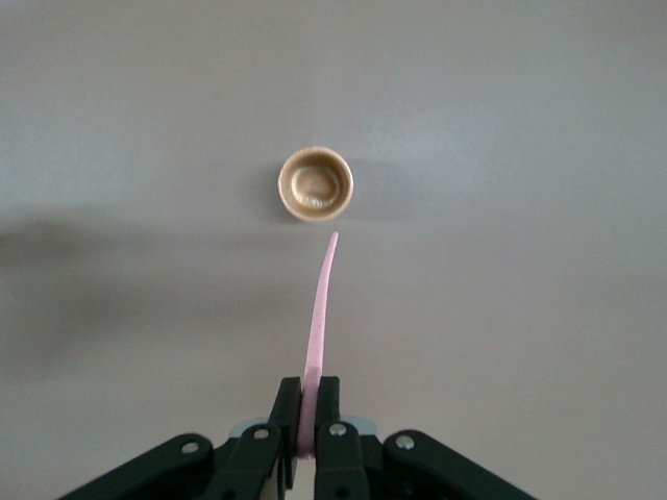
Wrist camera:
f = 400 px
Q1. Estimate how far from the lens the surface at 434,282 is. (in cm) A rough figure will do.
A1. 58 cm.

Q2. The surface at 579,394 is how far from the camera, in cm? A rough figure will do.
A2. 60 cm.

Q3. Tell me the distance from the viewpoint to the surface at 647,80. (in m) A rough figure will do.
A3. 0.53 m.

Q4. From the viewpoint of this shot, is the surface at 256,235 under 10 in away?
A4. No.

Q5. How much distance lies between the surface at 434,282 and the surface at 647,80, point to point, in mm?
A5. 390 mm.

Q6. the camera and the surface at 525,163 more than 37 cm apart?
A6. Yes.

